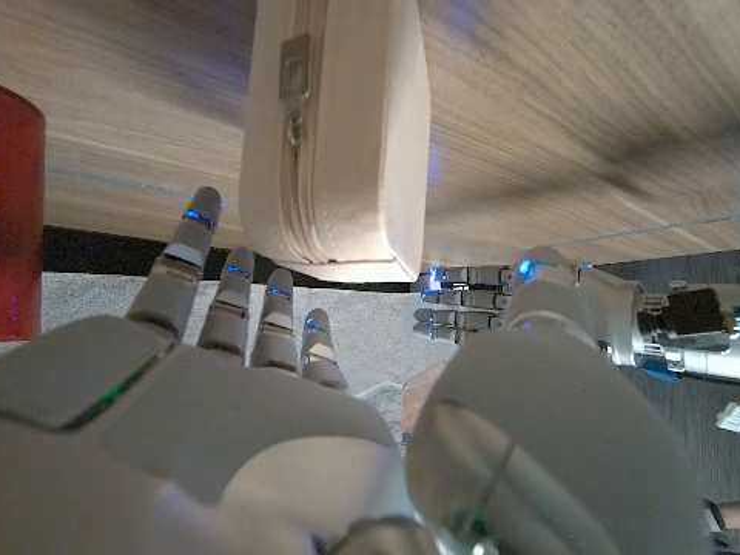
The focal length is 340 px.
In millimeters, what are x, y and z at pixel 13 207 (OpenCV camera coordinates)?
(-205, -37, 182)

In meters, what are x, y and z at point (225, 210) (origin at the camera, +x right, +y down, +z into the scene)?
(-0.169, -0.072, 0.388)

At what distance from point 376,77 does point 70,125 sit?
24.4cm

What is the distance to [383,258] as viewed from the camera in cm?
11.5

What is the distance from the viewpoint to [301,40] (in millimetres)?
103

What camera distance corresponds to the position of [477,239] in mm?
511

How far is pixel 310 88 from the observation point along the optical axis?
10.1 cm

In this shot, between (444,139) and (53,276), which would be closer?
(444,139)

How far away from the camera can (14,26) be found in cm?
14.5

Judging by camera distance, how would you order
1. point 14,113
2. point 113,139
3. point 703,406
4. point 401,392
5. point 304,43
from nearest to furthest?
point 304,43
point 14,113
point 113,139
point 401,392
point 703,406

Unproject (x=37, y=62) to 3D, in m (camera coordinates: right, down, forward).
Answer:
(-0.170, -0.102, 0.165)

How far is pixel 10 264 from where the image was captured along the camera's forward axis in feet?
0.58

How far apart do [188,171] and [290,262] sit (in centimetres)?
22.4

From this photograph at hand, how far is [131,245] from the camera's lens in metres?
0.51

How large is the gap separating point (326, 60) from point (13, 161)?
0.691 ft

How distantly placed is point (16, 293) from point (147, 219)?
27.2cm

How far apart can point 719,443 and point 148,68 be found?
80.90 inches

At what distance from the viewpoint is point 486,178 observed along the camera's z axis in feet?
1.00

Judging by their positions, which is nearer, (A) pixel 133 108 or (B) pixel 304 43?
(B) pixel 304 43

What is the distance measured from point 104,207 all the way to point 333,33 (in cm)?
41.5

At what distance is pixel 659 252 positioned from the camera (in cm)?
57.2

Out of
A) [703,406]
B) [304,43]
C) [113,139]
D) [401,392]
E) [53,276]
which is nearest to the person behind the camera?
[304,43]

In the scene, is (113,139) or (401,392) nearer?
(113,139)
